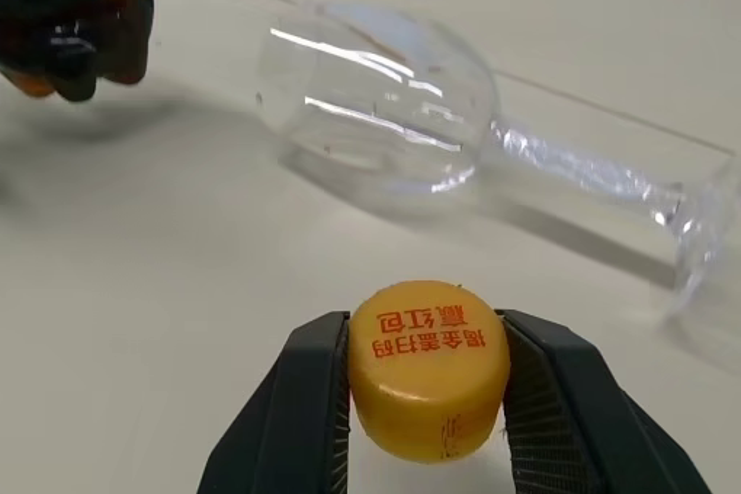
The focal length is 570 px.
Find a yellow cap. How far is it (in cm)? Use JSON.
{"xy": [426, 343], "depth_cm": 8.7}
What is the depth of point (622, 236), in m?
0.229
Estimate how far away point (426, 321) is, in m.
0.091
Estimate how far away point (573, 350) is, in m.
0.078
